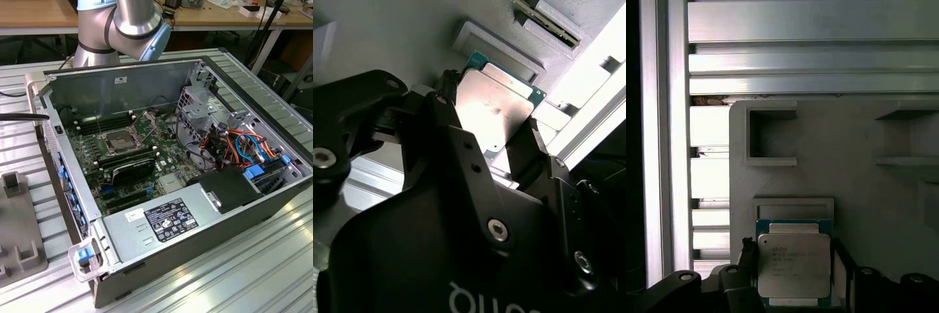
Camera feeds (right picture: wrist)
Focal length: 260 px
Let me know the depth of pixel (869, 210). It's about 19.2 centimeters away.
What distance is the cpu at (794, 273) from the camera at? Roughly 14.8 centimeters.
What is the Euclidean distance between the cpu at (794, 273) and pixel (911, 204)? Roughly 10.5 centimeters in a straight line.
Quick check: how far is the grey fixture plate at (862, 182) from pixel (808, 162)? They're about 4.2 centimeters apart.
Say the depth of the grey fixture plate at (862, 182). It's about 19.2 centimeters away.
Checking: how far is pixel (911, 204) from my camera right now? I'd estimate 19.3 centimeters.
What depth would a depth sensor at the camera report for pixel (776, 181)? Roughly 19.1 centimeters from the viewpoint.
